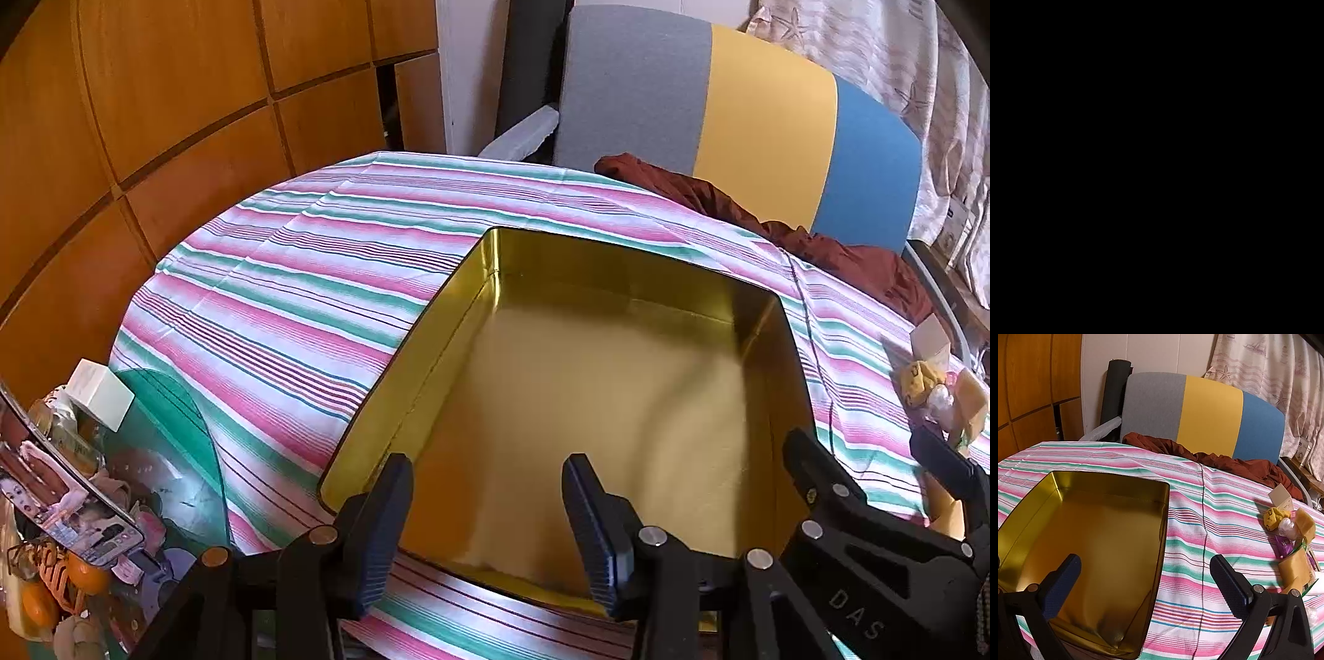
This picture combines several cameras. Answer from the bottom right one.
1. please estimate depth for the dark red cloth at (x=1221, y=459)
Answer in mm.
480 mm
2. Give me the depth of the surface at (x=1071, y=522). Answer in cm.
25.0 cm
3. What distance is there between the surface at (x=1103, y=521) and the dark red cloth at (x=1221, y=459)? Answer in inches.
16.2 in
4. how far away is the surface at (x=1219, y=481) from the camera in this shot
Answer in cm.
42.3 cm
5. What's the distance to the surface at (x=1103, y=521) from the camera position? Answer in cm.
26.3 cm
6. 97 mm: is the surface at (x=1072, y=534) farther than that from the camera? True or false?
true
